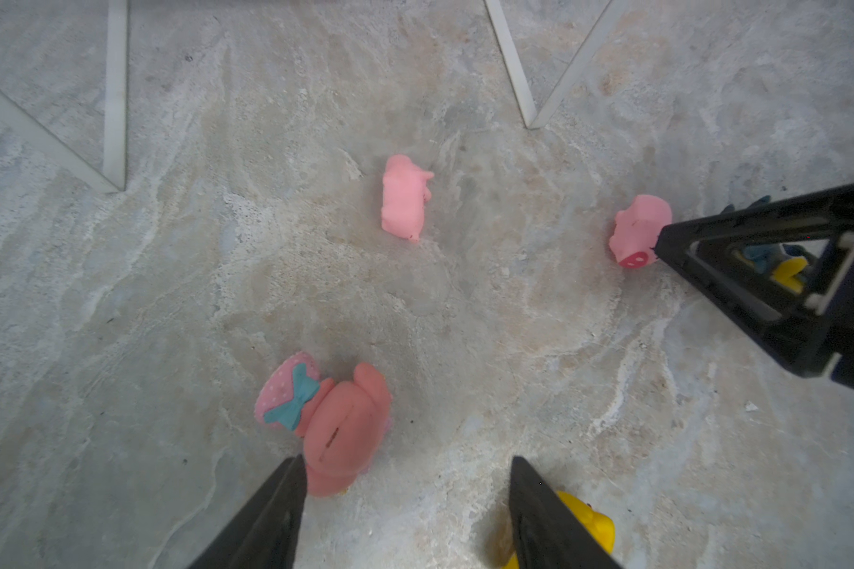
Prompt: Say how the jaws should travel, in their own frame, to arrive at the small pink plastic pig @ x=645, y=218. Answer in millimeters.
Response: Right 148 mm, up 36 mm and forward 131 mm.

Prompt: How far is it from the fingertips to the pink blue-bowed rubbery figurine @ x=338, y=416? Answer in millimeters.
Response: Approximately 56 mm.

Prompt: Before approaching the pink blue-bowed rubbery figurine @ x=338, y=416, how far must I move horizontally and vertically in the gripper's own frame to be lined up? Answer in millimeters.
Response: Left 30 mm and down 24 mm.

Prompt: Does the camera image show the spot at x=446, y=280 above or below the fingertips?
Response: Above.

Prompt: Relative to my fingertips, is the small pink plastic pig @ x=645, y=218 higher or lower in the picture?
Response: Higher.

